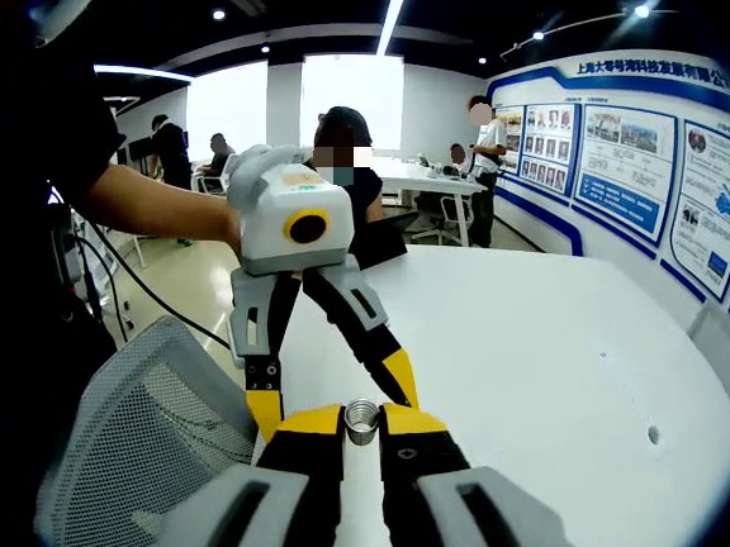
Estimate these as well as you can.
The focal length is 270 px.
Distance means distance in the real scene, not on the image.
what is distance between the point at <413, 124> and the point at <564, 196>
2.76 m
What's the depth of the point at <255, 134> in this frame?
3.96 m
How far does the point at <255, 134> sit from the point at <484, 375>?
4.92 m
